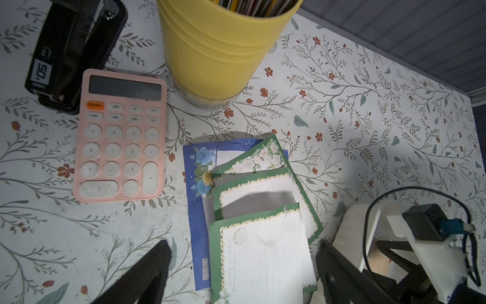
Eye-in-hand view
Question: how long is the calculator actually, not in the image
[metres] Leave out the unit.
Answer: 0.138

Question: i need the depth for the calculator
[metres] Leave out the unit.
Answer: 0.192

